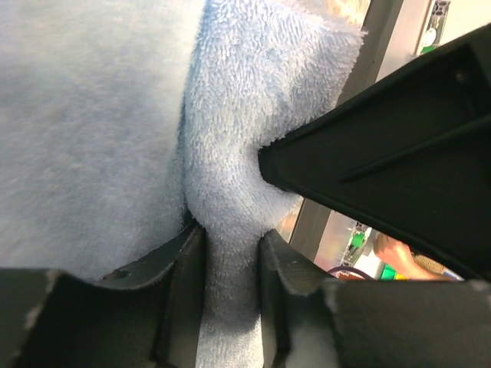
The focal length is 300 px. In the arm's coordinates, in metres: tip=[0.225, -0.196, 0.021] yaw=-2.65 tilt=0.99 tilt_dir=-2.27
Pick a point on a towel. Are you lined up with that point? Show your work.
Towel: pixel (271, 65)
Spot straight below the gripper: (206, 209)
Offset right in the image: about 0.007 m
Offset up in the image: about 0.073 m
Image right, in the arm's axes = (cos(yaw), sin(yaw)) = (cos(-2.65), sin(-2.65)) = (-0.882, -0.472)
Image up, in the arm's axes = (-sin(yaw), cos(yaw)) = (0.472, -0.882)
Move = offset right * image right + offset up * image up = 0.007 * (-0.882, -0.472) + 0.073 * (0.472, -0.882) = (0.028, -0.068) m
Target = tip + move = (0.225, -0.196) + (0.028, -0.068) = (0.253, -0.264) m
Length of the move = sqrt(0.028^2 + (-0.068)^2) = 0.074 m
Lined up (within 0.02 m)? 0.074 >= 0.02, so no
